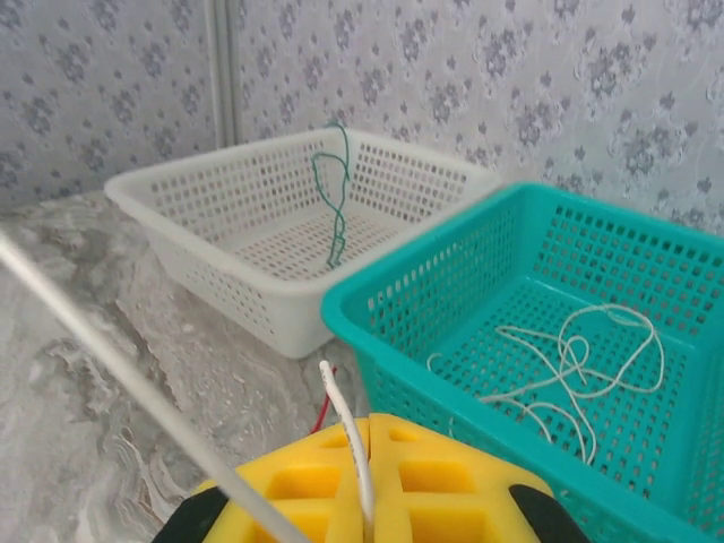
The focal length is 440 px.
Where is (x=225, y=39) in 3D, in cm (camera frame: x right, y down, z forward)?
(-23.3, -39.4, 74.1)

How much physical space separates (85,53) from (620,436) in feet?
2.554

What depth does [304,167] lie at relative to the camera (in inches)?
22.95

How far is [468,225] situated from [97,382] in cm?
33.0

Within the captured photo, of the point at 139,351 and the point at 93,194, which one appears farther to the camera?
the point at 93,194

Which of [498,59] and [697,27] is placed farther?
[498,59]

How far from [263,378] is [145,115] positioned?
1.844 feet

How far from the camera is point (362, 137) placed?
23.81 inches

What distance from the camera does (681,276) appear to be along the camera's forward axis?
1.384 ft

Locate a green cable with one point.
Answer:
(336, 204)

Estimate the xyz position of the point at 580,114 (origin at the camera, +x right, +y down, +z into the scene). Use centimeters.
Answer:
(22.7, -16.4, 45.7)

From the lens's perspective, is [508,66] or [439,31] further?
[439,31]

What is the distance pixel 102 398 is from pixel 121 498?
0.088m

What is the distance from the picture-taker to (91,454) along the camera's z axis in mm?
286

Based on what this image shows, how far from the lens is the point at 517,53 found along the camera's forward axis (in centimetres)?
47.5

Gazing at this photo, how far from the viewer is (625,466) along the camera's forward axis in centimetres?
30.6

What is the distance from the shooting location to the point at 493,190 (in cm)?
46.7

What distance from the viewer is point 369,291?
0.982 feet
